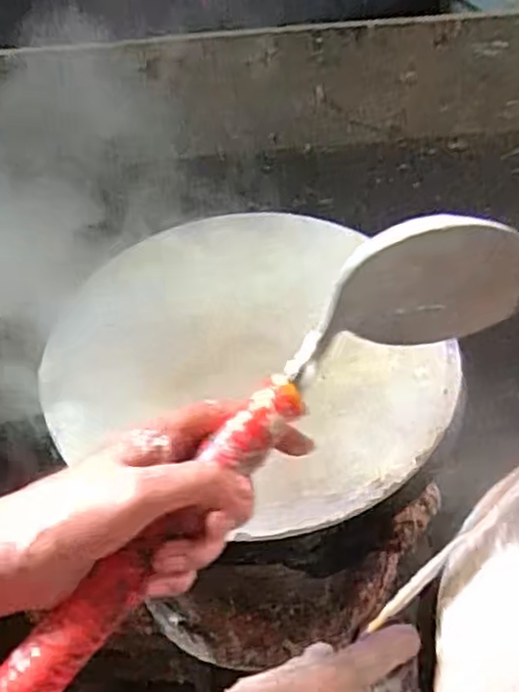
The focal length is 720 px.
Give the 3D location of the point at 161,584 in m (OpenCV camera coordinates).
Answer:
(-0.045, 0.109, 0.321)

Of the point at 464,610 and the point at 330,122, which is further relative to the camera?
the point at 330,122

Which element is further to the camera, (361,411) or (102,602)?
(361,411)

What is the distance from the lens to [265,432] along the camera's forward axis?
1.119ft

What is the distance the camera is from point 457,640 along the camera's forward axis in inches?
19.98

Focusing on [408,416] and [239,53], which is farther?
[239,53]

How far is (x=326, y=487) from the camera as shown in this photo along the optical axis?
0.60 metres

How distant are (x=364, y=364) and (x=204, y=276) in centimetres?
18.6

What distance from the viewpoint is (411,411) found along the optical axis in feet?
2.09

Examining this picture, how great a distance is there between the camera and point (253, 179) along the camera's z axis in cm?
105.1

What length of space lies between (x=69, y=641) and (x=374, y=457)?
1.152 feet

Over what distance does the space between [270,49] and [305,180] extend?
0.22m

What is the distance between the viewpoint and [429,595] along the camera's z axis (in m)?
0.53

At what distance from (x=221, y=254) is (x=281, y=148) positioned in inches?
12.47

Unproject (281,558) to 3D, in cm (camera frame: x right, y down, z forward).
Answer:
(1.8, 17.5, 58.3)

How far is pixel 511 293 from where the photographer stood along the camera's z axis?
37.0 cm

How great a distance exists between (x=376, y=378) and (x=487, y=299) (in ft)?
0.94

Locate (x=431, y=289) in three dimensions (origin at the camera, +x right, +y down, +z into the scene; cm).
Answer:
(8.9, -2.9, 37.7)

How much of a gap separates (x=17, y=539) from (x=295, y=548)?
0.33 m

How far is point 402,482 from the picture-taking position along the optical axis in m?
0.60

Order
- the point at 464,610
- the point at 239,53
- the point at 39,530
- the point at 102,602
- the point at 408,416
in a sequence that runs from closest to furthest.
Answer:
the point at 39,530 < the point at 102,602 < the point at 464,610 < the point at 408,416 < the point at 239,53

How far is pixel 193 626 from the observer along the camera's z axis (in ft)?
2.59

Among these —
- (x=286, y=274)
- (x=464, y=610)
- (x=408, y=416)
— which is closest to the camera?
(x=464, y=610)
